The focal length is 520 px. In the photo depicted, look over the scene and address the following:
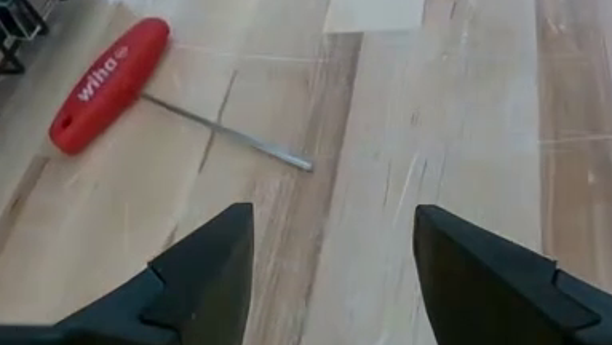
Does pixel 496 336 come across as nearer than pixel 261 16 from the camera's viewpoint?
Yes

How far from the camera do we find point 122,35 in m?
0.246

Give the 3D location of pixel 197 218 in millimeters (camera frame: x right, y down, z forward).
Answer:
(-42, 17, 199)

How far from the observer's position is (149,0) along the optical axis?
0.279 meters

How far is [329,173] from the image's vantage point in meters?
0.193

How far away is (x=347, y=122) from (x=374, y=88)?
0.061 feet

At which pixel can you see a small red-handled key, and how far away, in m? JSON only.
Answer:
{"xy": [111, 83], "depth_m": 0.231}

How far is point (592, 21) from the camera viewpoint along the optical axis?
0.195 m

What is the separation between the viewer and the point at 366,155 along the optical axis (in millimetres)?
193

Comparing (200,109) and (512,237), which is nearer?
(512,237)

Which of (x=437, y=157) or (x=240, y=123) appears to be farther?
(x=240, y=123)

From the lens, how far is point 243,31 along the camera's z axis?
9.67 inches

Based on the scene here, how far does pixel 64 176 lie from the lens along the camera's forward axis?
22.9 cm

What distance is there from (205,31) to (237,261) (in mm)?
190

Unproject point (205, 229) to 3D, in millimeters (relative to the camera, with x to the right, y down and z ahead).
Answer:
(-18, 10, 91)

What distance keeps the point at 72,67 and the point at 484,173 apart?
21.3 centimetres

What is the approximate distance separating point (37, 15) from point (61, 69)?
3.0 cm

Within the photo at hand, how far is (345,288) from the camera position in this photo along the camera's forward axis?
17.0 cm
